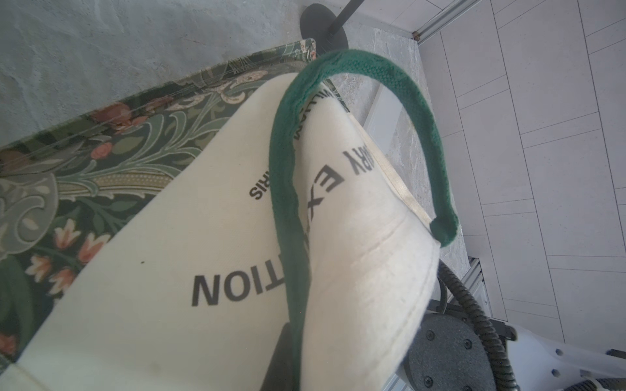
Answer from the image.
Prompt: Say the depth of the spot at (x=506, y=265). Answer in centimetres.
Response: approximately 73.8 cm

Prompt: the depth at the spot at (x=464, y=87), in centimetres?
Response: approximately 69.2 cm

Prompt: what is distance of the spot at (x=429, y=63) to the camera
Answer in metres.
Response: approximately 0.748 m

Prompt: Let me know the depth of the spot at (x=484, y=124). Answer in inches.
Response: approximately 26.7 in

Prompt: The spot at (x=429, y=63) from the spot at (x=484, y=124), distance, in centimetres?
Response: approximately 26.6 cm

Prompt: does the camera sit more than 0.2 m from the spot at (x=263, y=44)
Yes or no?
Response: yes

